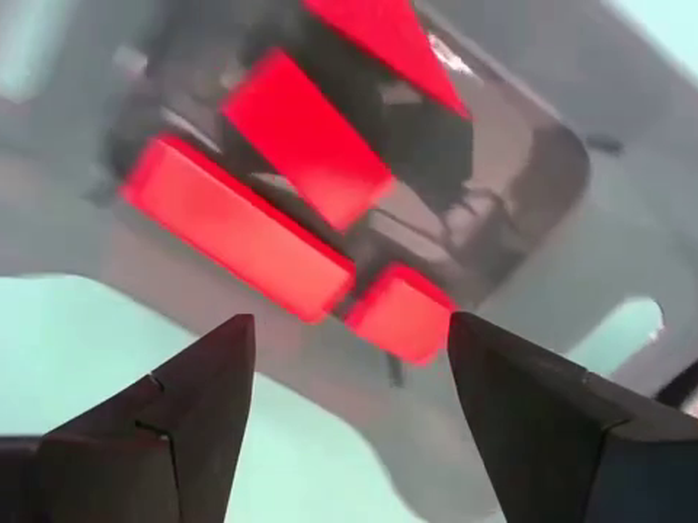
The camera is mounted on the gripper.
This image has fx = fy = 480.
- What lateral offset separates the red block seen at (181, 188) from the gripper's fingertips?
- Just about 6 centimeters left.
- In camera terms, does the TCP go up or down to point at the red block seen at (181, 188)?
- Nudge it up.
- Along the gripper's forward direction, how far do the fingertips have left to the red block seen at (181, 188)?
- Approximately 8 centimeters.
